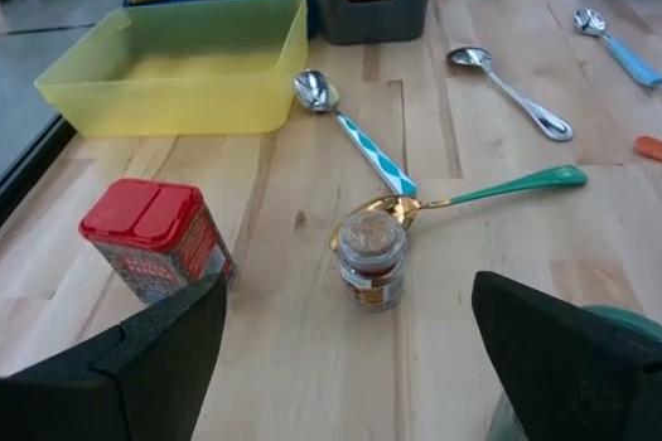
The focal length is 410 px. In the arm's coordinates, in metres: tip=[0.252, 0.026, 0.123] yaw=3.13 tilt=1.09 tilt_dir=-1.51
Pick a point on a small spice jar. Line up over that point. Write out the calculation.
Small spice jar: pixel (373, 243)
Where the gripper would land: (372, 434)
Offset right in the picture ~ 0.011 m
Offset up in the picture ~ 0.081 m
Picture right, in the arm's axes = (cos(yaw), sin(yaw)) = (cos(3.13), sin(3.13)) = (-1.000, 0.012)
Picture up, in the arm's axes = (-sin(yaw), cos(yaw)) = (-0.012, -1.000)
Move = offset right * picture right + offset up * picture up = 0.011 * (-1.000, 0.012) + 0.081 * (-0.012, -1.000) = (-0.012, -0.081) m
Target = tip + move = (0.252, 0.026) + (-0.012, -0.081) = (0.240, -0.055) m
Distance to move = sqrt((-0.012)**2 + (-0.081)**2) = 0.082 m
Already lined up (within 0.02 m)? 0.082 >= 0.02, so no
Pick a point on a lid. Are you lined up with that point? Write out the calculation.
Lid: pixel (138, 218)
Where the gripper would land: (372, 434)
Offset right in the picture ~ -0.118 m
Offset up in the picture ~ 0.094 m
Picture right, in the arm's axes = (cos(yaw), sin(yaw)) = (cos(3.13), sin(3.13)) = (-1.000, 0.012)
Picture up, in the arm's axes = (-sin(yaw), cos(yaw)) = (-0.012, -1.000)
Move = offset right * picture right + offset up * picture up = -0.118 * (-1.000, 0.012) + 0.094 * (-0.012, -1.000) = (0.117, -0.095) m
Target = tip + move = (0.252, 0.026) + (0.117, -0.095) = (0.369, -0.069) m
Distance to move = sqrt(0.117**2 + (-0.095)**2) = 0.151 m
Lined up (within 0.02 m)? 0.151 >= 0.02, so no
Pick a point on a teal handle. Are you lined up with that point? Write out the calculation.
Teal handle: pixel (560, 177)
Where the gripper would land: (372, 434)
Offset right in the picture ~ 0.156 m
Offset up in the picture ~ 0.165 m
Picture right, in the arm's axes = (cos(yaw), sin(yaw)) = (cos(3.13), sin(3.13)) = (-1.000, 0.012)
Picture up, in the arm's axes = (-sin(yaw), cos(yaw)) = (-0.012, -1.000)
Move = offset right * picture right + offset up * picture up = 0.156 * (-1.000, 0.012) + 0.165 * (-0.012, -1.000) = (-0.158, -0.163) m
Target = tip + move = (0.252, 0.026) + (-0.158, -0.163) = (0.094, -0.137) m
Distance to move = sqrt((-0.158)**2 + (-0.163)**2) = 0.227 m
Lined up (within 0.02 m)? 0.227 >= 0.02, so no
